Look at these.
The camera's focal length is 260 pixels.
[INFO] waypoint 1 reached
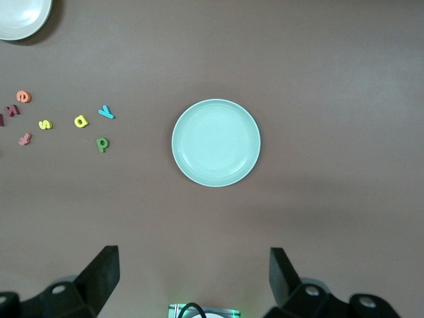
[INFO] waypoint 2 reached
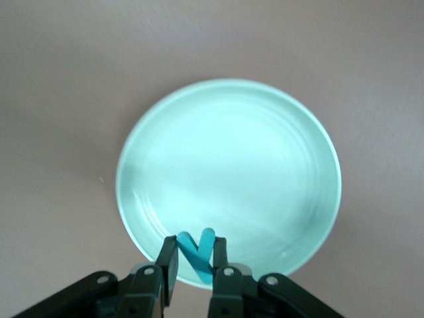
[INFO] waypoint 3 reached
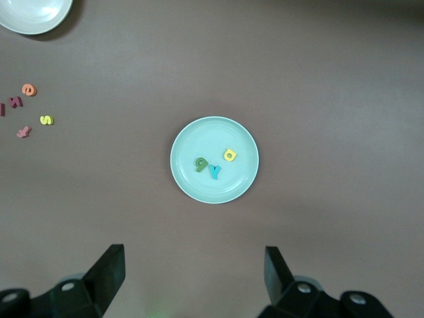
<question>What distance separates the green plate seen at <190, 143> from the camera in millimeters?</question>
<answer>585</answer>
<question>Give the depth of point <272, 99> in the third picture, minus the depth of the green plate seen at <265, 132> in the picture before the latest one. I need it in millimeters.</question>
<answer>346</answer>
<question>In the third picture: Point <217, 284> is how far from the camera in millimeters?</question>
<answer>644</answer>
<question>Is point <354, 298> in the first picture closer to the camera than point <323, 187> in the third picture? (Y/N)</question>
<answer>Y</answer>
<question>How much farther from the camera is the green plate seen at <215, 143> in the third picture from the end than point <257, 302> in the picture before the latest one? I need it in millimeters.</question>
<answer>486</answer>
